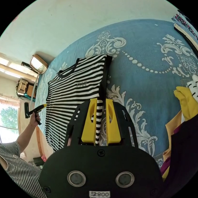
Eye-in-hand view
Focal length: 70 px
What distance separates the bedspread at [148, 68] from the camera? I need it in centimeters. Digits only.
18.5
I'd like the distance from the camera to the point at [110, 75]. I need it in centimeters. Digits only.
25.6
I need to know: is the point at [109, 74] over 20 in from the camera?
no
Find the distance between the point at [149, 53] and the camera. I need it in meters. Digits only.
0.189
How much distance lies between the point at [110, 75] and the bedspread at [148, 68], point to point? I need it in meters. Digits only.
0.148
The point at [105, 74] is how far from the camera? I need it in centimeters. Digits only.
24.8
